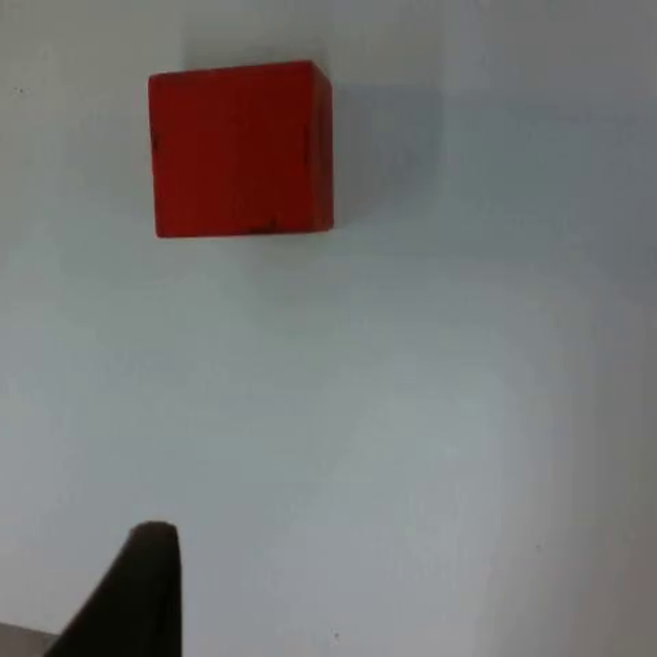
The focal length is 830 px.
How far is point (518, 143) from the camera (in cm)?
27.0
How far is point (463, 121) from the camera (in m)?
0.273
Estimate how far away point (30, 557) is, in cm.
34.3
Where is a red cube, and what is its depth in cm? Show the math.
Position in the image: (241, 136)
Edge pixels: (239, 67), (246, 234)
Size in the image = √((246 − 239)² + (234 − 67)²) = 167 px
Real size ≈ 4.8 cm
Distance = focal length × real size ÷ size in the image = 830 × 4.8 ÷ 167 = 23.9 cm
